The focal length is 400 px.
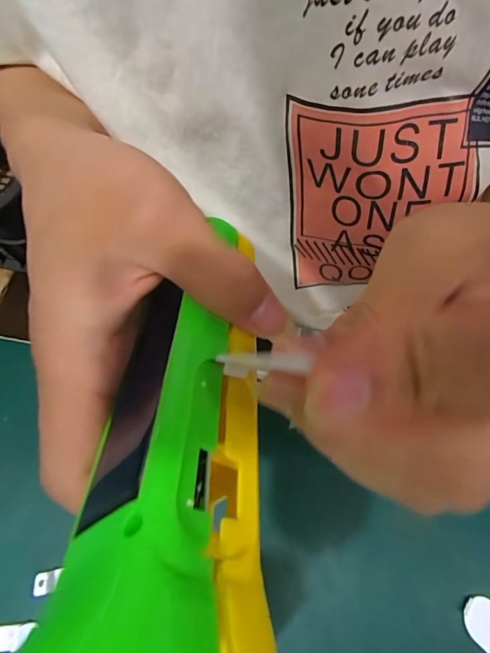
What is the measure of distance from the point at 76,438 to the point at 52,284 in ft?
0.147

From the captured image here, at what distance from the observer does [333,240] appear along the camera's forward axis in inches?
9.13

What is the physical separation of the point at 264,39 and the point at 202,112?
0.148 ft

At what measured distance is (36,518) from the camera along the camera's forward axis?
0.845ft

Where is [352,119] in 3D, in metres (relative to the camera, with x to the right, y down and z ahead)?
(0.047, -0.092, 0.158)

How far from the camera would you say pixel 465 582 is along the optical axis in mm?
220

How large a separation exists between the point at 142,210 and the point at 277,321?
0.181 ft

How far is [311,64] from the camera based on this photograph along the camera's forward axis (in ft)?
0.479

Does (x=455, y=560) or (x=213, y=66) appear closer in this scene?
(x=213, y=66)

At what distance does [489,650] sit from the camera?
20.7cm

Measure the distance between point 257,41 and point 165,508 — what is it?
0.536ft

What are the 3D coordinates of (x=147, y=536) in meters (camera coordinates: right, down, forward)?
(-0.017, 0.039, 0.086)

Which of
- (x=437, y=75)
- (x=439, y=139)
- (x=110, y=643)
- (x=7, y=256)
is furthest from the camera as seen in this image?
(x=7, y=256)

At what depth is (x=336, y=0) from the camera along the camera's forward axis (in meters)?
0.125

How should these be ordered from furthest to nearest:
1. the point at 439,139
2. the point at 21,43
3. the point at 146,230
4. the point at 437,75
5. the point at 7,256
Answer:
the point at 7,256 > the point at 21,43 > the point at 439,139 > the point at 437,75 > the point at 146,230

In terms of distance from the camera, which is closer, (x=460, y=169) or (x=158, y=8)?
(x=158, y=8)

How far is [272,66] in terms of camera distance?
0.504 feet

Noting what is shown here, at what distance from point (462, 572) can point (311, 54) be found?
27.0cm

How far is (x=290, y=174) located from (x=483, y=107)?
9.8cm

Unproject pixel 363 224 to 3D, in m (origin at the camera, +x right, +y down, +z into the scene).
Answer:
(0.068, -0.059, 0.210)

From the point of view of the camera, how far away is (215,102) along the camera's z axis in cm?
17.2

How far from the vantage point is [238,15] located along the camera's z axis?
0.460 feet
